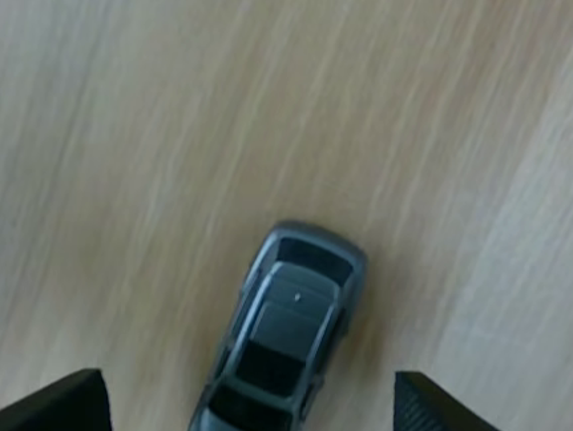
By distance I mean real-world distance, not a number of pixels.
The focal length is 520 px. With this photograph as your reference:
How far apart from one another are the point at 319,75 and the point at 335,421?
0.305 feet

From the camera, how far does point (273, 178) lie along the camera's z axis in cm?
13.3

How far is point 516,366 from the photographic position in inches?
5.39

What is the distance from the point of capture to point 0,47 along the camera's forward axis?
13.0 cm

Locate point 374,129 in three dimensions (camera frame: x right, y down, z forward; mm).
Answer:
(22, -21, 130)

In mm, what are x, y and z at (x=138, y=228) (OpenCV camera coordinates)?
(-38, 3, 135)

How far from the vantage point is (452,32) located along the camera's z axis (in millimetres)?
127

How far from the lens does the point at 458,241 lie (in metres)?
0.134

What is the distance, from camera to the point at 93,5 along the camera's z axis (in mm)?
128

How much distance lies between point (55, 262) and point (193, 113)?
0.054 meters

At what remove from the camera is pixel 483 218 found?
0.133 m

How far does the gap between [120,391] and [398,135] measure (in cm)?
10.2

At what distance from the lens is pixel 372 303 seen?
5.37 inches

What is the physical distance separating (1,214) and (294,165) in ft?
0.251

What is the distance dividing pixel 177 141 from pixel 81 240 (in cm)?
3.6

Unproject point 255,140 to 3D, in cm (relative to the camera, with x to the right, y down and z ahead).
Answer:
(-0.8, -1.9, 13.2)

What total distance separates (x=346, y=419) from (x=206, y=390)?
0.042m

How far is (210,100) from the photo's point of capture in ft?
0.428
